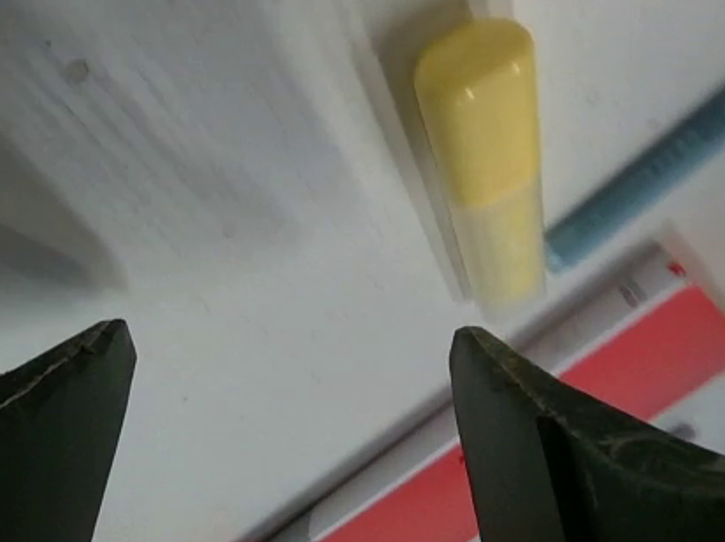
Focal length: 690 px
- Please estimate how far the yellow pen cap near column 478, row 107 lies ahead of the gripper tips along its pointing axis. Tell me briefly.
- About 2.2 cm, forward only.
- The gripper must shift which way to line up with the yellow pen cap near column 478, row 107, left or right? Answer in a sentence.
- I'd say right.
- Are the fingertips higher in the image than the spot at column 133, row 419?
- Yes.
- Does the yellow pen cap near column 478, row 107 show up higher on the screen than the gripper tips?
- Yes.
